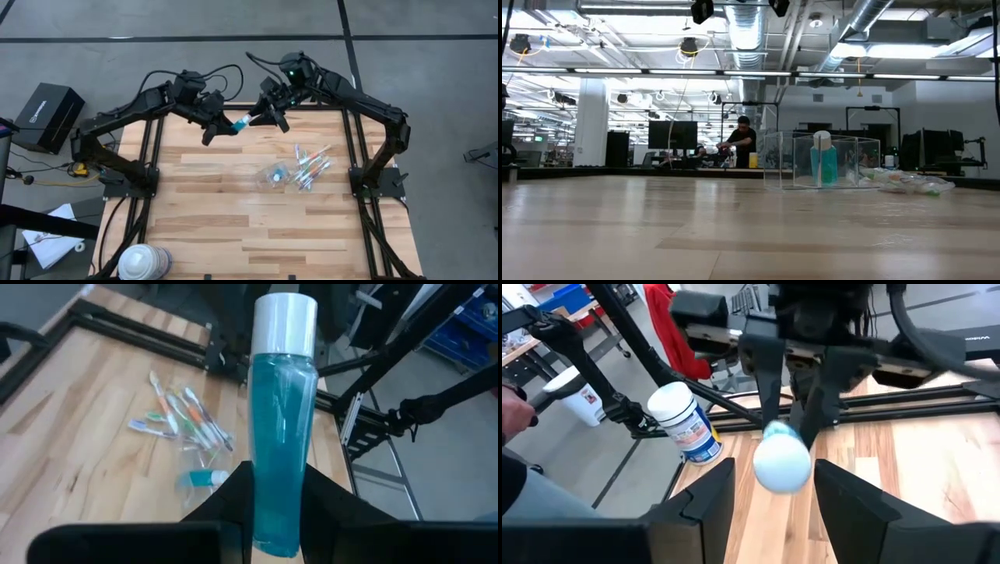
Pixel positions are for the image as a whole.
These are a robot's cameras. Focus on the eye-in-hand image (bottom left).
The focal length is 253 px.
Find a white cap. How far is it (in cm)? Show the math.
Pixel: (286, 319)
Edges: (254, 323), (315, 327)
Span in the image = √((315 − 254)² + (327 − 323)²) = 61 px
Actual span ≈ 2.1 cm
Depth = focal length × actual span ÷ span in the image = 253 × 2.1 ÷ 61 = 8.7 cm
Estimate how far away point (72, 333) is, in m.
0.550
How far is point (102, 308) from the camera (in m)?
0.599
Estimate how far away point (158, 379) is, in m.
0.571
